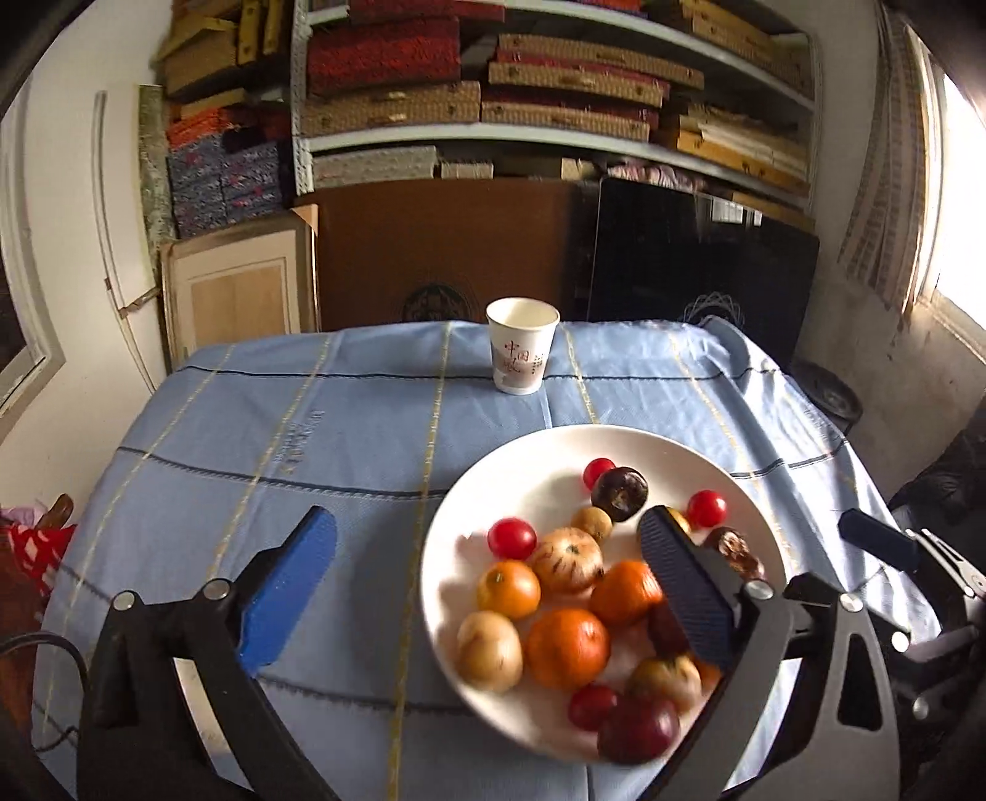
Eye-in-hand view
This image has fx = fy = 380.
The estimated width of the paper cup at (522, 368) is 60mm.
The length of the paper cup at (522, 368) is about 101mm.
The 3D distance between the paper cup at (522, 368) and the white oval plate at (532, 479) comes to 131mm.
